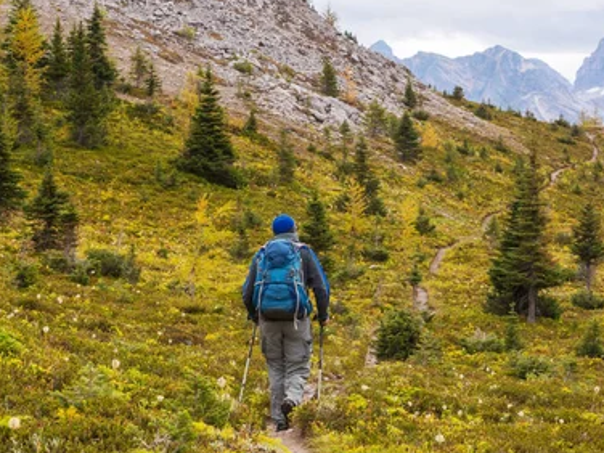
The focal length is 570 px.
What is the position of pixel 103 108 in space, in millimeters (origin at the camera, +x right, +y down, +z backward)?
(-16669, -9920, -46505)

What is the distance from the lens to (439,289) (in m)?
34.2

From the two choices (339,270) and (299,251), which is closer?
(299,251)

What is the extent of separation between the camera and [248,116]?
70569mm

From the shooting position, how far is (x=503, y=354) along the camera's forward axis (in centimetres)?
2024

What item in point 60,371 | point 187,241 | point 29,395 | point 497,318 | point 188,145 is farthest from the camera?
point 188,145

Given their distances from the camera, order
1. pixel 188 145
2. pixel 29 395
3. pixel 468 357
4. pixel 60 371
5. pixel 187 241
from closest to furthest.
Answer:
pixel 29 395 → pixel 60 371 → pixel 468 357 → pixel 187 241 → pixel 188 145

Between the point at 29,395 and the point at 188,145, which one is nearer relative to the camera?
the point at 29,395

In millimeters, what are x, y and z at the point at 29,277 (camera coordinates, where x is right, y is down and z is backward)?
(-8077, 1498, -16456)

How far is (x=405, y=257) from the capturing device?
4232cm

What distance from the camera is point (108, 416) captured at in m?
6.62

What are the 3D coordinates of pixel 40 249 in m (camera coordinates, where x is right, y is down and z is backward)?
(-10.59, 0.94, -22.50)

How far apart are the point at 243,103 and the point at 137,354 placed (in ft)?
222

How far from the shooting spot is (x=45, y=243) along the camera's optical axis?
74.9 ft

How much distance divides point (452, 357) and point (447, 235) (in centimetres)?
3351

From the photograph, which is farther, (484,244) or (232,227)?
(484,244)

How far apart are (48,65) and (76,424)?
55757 millimetres

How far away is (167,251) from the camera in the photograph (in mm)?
30744

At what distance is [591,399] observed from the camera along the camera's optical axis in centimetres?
1350

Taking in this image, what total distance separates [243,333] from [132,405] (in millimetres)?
10604

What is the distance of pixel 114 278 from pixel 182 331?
7.77 meters

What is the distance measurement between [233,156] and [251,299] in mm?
39386

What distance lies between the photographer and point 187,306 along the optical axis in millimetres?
19696
